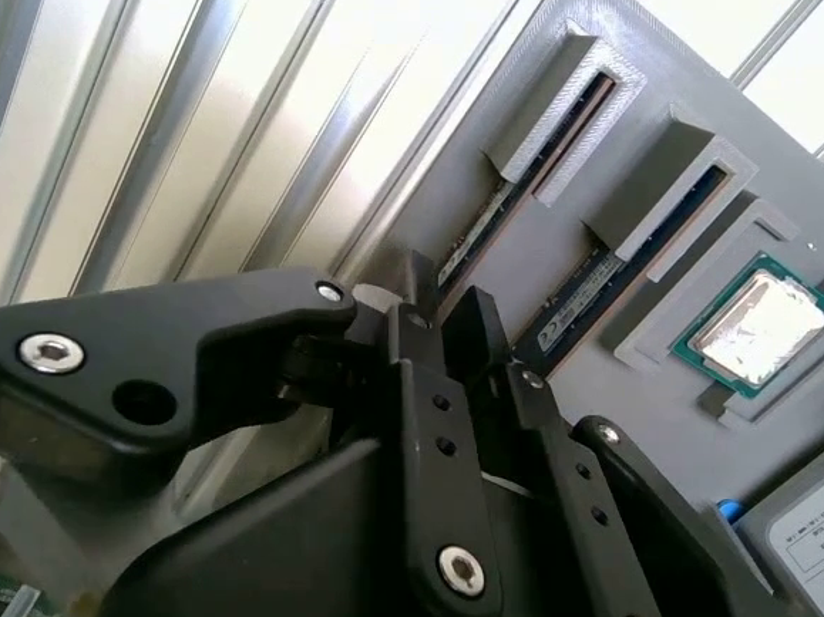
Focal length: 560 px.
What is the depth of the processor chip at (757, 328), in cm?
15.8
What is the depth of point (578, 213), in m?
0.158
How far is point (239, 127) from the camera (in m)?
0.150
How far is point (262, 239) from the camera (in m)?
0.164
